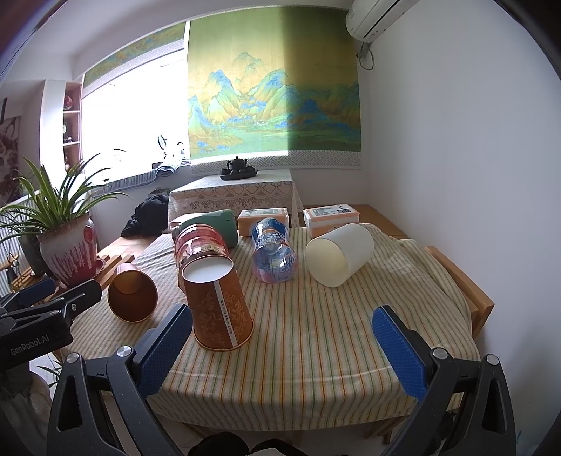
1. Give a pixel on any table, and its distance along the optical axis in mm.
<316, 337>, 220 mm
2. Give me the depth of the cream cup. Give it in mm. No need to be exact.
272
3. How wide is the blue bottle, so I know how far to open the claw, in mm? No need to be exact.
55
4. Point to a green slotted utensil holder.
no green slotted utensil holder in this image
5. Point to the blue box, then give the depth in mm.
not in view
